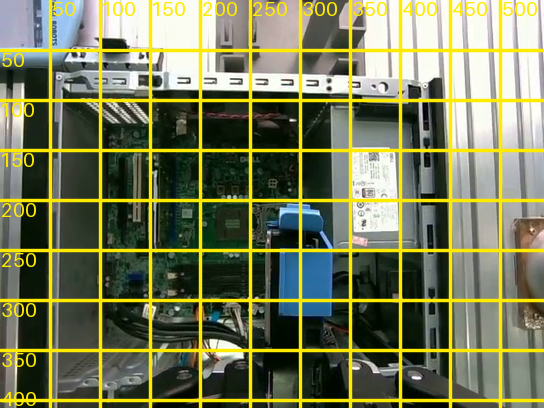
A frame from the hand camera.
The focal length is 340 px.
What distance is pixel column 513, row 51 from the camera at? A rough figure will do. ~50 cm
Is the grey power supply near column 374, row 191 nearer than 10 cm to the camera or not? no
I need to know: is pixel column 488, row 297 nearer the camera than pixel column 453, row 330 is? no
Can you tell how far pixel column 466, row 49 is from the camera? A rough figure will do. ~49 cm
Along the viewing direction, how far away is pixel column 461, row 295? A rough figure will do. ~47 cm
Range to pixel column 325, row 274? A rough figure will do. ~12 cm
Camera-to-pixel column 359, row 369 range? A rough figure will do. ~11 cm
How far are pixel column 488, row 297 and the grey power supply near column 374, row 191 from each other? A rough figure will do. ~31 cm
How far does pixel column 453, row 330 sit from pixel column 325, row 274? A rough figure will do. ~24 cm
